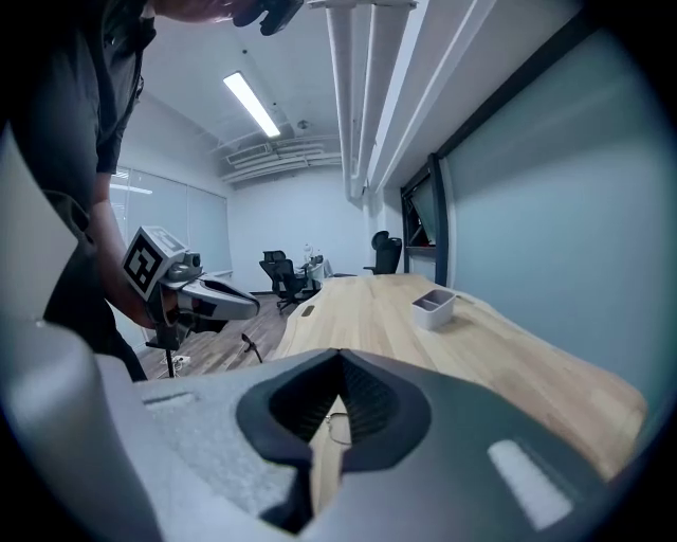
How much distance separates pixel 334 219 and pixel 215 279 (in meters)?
3.28

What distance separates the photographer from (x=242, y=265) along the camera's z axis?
334.9 centimetres

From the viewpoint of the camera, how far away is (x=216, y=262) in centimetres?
278.7

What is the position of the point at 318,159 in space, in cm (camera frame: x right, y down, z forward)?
(-42.9, -223.5, 285.8)

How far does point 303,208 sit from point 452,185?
2.84 metres

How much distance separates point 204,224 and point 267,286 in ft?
5.98

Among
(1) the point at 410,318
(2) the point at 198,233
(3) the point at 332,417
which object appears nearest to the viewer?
(3) the point at 332,417

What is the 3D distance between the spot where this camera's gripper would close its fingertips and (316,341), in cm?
35.5

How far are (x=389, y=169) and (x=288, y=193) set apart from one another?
91.68 inches

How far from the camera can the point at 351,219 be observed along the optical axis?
3.32m

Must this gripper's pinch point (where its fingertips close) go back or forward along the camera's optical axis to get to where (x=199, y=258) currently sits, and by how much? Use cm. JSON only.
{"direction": "forward", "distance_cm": 9.3}

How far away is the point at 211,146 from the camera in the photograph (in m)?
2.11

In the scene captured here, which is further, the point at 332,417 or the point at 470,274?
the point at 470,274

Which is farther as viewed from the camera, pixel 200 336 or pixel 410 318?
pixel 200 336

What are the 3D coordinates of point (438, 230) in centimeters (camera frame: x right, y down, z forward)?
(90.1, -35.9, 131.1)

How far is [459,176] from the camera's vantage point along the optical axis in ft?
3.33

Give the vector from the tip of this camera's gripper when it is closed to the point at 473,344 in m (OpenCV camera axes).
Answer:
(0.341, 0.136, 0.204)

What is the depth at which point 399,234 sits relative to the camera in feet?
7.67

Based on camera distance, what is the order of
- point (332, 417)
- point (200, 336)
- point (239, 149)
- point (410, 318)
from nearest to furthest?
point (332, 417) → point (410, 318) → point (200, 336) → point (239, 149)

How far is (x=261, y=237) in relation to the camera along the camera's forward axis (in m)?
3.31

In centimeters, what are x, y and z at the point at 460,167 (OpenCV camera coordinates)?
(96.8, -81.7, 97.4)

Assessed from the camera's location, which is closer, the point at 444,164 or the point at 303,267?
the point at 444,164

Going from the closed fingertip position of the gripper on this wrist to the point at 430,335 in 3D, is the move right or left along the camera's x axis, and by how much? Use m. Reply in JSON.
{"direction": "right", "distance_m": 0.257}

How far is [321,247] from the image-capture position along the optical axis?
3.37m

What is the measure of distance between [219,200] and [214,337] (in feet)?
9.16

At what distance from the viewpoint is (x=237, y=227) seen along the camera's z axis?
3.26 metres

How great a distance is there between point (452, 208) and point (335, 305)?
1.33m
